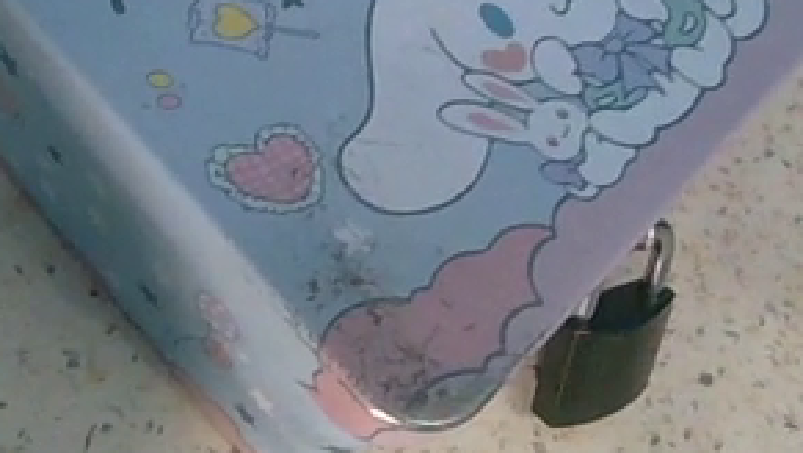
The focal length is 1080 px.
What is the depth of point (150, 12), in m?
0.183
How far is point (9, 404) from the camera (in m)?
0.224
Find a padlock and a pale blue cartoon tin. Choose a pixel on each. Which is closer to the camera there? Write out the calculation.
Padlock: pixel (602, 349), depth ≈ 23.3 cm
Pale blue cartoon tin: pixel (418, 4), depth ≈ 19.9 cm
Depths: 19.9 < 23.3
Closer: pale blue cartoon tin
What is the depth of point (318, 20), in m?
0.192
